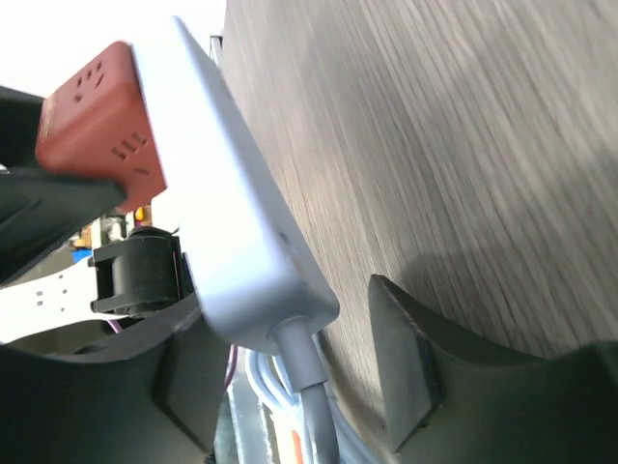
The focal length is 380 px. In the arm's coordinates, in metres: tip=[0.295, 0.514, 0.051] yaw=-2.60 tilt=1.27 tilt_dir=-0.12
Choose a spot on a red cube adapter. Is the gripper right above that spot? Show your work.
Red cube adapter: pixel (95, 134)
Where the gripper would land: (378, 267)
Error right in the image ≈ -0.059 m
Error up in the image ≈ 0.054 m
Image right, in the arm's axes = (cos(yaw), sin(yaw)) = (cos(-2.60), sin(-2.60)) = (-0.857, -0.516)
Image up, in the arm's axes = (-sin(yaw), cos(yaw)) = (0.516, -0.857)
Move = error right · image right + error up · image up = -0.059 · (-0.857, -0.516) + 0.054 · (0.516, -0.857) = (0.078, -0.016) m
Goal = tip + move = (0.295, 0.514) + (0.078, -0.016) = (0.373, 0.498) m
Length of the move = √(0.078² + (-0.016)²) = 0.080 m
Lined up (within 0.02 m)? 0.080 ≥ 0.02, so no
